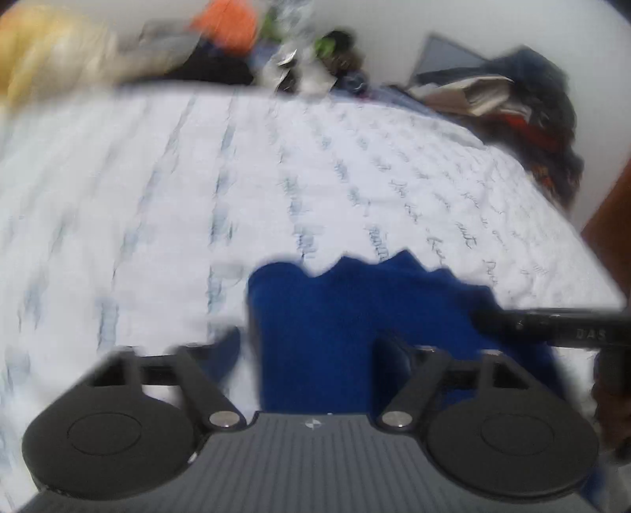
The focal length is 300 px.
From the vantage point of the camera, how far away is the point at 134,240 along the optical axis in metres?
0.184

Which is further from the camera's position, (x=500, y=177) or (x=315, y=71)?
(x=315, y=71)

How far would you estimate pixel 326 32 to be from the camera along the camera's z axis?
2.060m

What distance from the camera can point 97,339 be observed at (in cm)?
12.9

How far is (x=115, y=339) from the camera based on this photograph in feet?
0.439

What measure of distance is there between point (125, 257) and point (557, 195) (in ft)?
6.273

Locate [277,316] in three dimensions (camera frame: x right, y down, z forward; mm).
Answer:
(-17, 27, 148)

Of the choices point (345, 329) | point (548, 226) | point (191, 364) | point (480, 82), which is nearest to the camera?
point (191, 364)

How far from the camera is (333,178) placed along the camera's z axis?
31.2 cm

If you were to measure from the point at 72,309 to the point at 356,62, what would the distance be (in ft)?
9.304

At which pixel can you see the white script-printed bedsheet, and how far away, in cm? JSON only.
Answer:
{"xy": [197, 178], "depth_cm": 25.3}

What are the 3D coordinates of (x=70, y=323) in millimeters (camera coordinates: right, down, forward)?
(-144, 36, 128)

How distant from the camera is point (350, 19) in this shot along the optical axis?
2.035 meters

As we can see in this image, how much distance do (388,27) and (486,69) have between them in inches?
45.24

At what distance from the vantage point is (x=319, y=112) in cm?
47.3

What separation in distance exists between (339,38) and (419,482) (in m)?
2.933

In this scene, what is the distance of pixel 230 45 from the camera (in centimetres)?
94.4

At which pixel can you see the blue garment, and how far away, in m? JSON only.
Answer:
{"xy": [335, 315], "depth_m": 0.154}

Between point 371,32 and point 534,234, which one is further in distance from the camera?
point 371,32
